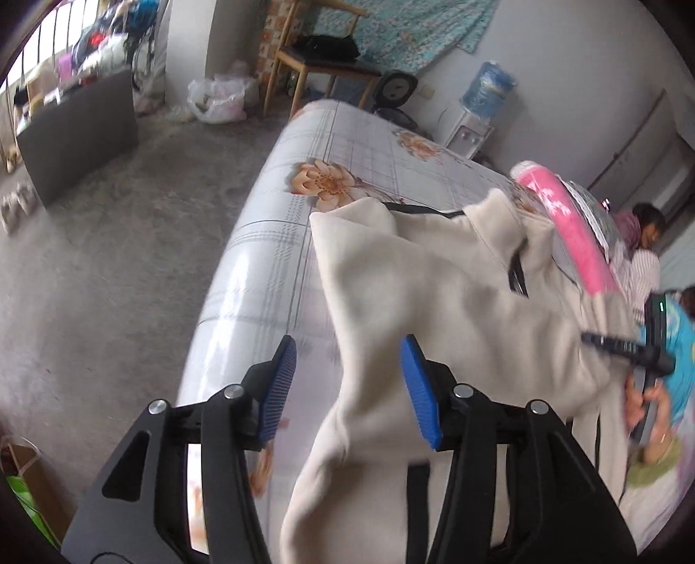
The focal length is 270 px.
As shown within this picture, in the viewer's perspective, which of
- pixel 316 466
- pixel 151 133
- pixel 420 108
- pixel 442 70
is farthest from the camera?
pixel 420 108

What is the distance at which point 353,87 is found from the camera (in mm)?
1327

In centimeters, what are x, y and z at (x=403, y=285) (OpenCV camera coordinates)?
(4.2, 0.7, 20.5)

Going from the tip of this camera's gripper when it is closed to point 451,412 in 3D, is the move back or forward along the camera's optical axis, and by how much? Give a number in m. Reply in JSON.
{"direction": "back", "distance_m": 0.058}

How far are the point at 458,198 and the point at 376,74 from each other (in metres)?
1.003

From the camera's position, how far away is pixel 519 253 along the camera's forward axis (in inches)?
12.47

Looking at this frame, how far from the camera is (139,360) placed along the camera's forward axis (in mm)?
490

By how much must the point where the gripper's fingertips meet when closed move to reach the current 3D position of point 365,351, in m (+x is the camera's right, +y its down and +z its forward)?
(0.011, 0.014, 0.040)

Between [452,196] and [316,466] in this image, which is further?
[452,196]

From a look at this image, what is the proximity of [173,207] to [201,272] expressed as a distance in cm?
29.4

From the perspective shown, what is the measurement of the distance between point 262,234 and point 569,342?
1.312 ft

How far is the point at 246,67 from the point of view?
3.676 feet

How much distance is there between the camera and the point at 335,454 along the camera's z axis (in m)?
0.129

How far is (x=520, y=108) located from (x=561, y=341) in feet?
6.575

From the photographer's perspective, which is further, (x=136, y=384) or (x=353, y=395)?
(x=136, y=384)

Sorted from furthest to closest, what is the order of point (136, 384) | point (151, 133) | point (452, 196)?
1. point (151, 133)
2. point (136, 384)
3. point (452, 196)

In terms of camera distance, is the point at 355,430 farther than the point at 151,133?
No

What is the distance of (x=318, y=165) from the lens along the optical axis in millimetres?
293

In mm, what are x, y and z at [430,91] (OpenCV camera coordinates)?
(560, -1285, 1463)

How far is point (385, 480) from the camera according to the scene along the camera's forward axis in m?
0.137

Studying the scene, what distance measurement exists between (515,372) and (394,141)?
1.276ft

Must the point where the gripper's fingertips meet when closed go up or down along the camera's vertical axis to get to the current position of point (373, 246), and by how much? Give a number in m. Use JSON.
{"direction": "up", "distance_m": 0.059}

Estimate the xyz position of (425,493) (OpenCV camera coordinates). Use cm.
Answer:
(5.3, 15.3, 13.6)

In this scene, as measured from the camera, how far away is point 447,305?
0.682ft

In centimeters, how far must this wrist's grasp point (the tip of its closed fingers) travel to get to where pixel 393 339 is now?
6.1

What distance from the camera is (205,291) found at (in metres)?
0.654

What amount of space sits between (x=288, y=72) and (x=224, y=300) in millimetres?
1698
